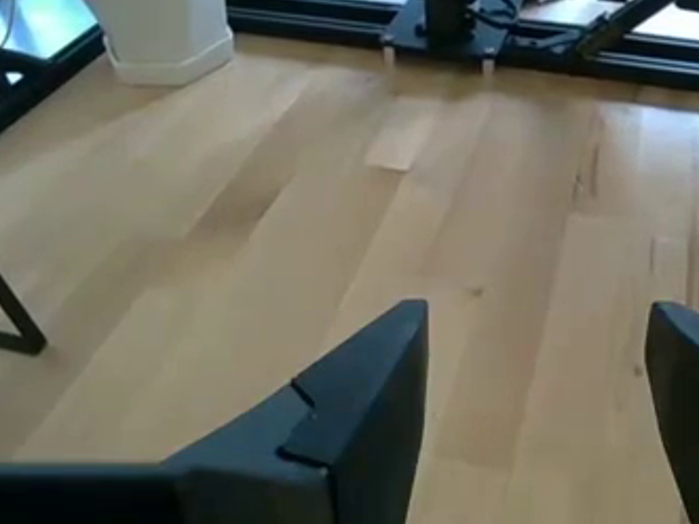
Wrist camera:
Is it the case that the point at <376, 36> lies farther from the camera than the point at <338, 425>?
yes
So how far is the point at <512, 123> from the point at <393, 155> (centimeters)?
12 cm
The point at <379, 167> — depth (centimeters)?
60 cm
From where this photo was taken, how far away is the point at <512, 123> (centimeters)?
62 cm
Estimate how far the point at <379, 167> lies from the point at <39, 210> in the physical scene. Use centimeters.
28 cm
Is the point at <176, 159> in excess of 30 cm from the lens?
yes
